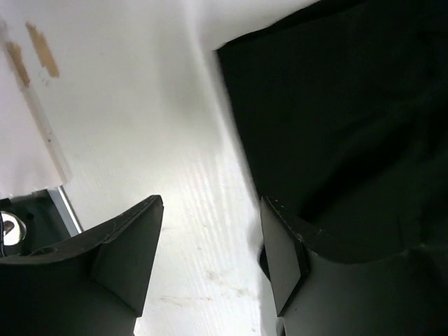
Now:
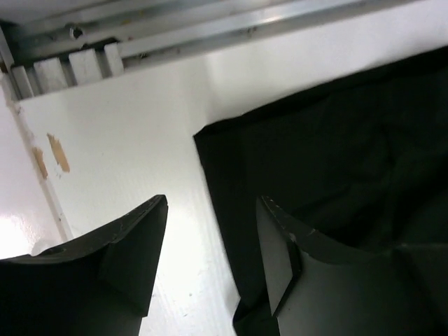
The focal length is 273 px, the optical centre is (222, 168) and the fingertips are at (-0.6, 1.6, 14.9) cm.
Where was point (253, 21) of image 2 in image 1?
out of view
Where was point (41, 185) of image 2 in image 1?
[23, 94]
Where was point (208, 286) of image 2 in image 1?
[228, 214]
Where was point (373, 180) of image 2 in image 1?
[409, 97]
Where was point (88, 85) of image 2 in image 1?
out of view
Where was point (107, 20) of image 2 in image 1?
out of view
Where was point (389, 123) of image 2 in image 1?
[434, 28]
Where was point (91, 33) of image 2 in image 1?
out of view
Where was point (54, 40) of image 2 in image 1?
out of view
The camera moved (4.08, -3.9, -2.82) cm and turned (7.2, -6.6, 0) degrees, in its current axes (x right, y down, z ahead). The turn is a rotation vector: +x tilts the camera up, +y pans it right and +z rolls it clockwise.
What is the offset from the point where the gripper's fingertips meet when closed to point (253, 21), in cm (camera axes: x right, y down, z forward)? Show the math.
Match in image 1: out of view, so can't triangulate
Depth ≈ 21.0 cm
Right of the camera = (x − centre x) × depth / focal length = (253 − 222) × 21.0 / 273 = 2.4 cm
Down from the camera = (y − centre y) × depth / focal length = (21 − 168) × 21.0 / 273 = -11.3 cm
Offset = (right, down, depth) − fingertips = (2.4, -11.3, 21.0) − (-0.6, 1.6, 14.9) = (3.0, -12.9, 6.1) cm
Between the fingers? no
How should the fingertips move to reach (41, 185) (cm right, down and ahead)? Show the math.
Match in image 1: (23, 94)
Lens distortion: small
With the camera's turn undone = (23, 94) rotated by (-7.2, 6.6, 0) degrees = (72, 134)
Parallax in y = 134 − 185 = -51 px
Pixels from centre = 134 − 168 = -34 px
Depth = (focal length × move down − pixels from centre × move ahead) / parallax = (273 × (-3.9) − (-34) × (-2.82)) / (-51) = (-1064.7 − 95.88) / (-51) = -1160.58 / (-51) = 22.8 cm
Right of the camera ≈ -15.3 cm
Down from the camera ≈ 1.5 cm
Offset = (right, down, depth) − fingertips = (-15.3, 1.5, 22.8) − (-0.6, 1.6, 14.9) = (-14.7, -0.1, 7.9) cm
Between the fingers? no
